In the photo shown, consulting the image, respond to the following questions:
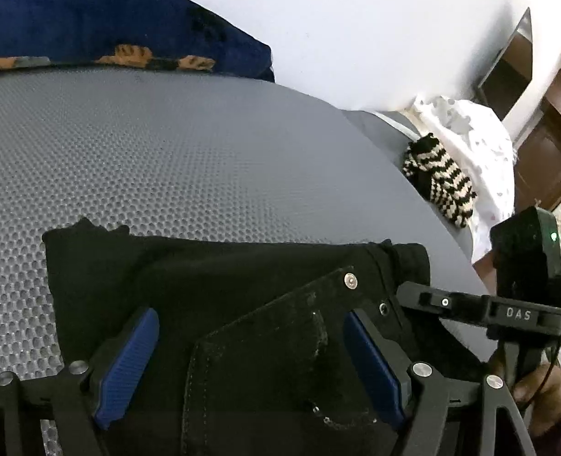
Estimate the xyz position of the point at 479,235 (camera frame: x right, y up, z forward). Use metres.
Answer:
(0.718, -0.024, 0.830)

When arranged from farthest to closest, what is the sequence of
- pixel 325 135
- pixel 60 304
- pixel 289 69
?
pixel 289 69
pixel 325 135
pixel 60 304

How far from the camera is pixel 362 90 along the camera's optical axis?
28.19 inches

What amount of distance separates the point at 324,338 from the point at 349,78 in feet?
2.297

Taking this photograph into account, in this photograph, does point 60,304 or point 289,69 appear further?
point 289,69

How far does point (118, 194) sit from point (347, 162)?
31.9 centimetres

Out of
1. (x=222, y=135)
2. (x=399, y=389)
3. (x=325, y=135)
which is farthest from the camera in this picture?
(x=325, y=135)

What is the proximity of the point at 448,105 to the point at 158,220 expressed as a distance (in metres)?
1.183

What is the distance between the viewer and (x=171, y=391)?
0.098 metres

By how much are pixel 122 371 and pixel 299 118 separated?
0.423 meters

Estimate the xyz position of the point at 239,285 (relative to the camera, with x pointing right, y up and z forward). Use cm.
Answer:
(-2.1, -2.9, 14.0)

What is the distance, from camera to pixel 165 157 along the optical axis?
0.699 ft

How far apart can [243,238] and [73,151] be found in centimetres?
14.9

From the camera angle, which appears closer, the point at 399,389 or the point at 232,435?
the point at 399,389

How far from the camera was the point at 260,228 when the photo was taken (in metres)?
0.212

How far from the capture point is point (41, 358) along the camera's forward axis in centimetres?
8.2

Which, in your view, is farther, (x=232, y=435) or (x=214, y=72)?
(x=214, y=72)

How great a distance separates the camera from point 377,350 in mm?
87

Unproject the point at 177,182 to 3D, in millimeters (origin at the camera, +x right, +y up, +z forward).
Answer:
(-77, 35, 201)

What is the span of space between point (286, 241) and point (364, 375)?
136mm

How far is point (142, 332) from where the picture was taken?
0.094 meters

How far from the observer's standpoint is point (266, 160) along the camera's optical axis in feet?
0.940

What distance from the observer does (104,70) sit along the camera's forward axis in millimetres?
262
